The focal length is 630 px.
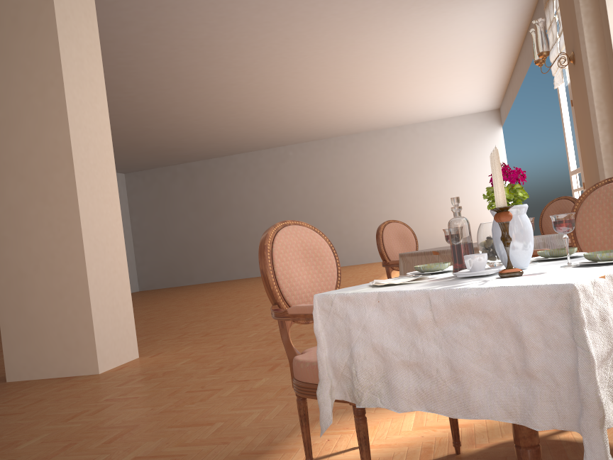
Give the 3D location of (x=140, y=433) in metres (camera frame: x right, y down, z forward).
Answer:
(-0.83, 1.01, 3.13)

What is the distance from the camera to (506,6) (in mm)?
9542

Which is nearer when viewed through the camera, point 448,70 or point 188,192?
point 448,70

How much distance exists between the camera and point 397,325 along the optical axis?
1.62m

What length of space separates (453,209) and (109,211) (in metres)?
4.36

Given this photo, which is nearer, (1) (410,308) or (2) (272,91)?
(1) (410,308)

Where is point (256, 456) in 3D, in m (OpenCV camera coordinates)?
(-0.20, 0.92, 2.56)

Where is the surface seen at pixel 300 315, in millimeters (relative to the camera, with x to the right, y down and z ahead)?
(-20, 287, 2114)

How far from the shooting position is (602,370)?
131 centimetres

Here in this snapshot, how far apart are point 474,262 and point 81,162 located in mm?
4318

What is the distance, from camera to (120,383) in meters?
4.56

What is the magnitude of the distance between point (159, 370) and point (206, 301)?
7.13m

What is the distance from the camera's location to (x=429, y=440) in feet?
8.13

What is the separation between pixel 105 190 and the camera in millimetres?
5569

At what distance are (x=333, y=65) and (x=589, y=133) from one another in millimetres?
7455

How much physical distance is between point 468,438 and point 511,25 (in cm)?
955

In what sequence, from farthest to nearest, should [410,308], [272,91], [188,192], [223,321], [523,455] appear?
[188,192]
[272,91]
[223,321]
[523,455]
[410,308]

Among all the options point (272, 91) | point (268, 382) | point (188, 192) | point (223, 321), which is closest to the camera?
point (268, 382)

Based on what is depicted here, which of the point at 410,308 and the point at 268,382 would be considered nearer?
the point at 410,308

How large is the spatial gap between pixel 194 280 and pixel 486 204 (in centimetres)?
954

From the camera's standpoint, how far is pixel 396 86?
45.3 ft

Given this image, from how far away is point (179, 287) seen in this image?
20.2 m

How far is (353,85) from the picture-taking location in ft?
43.4
